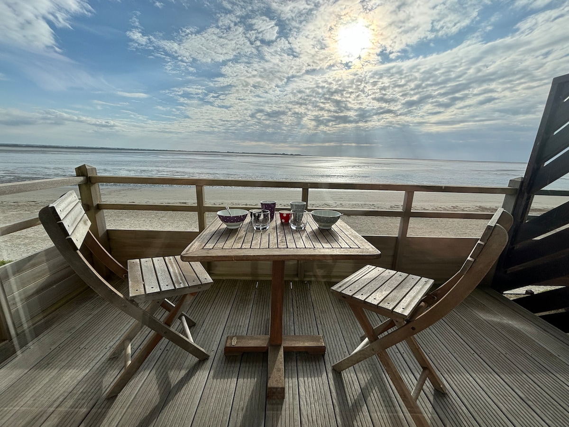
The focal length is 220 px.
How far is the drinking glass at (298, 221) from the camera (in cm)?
133.7
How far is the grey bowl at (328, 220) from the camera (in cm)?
128.5
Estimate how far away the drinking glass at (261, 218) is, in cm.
129.0
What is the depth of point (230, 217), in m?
1.277
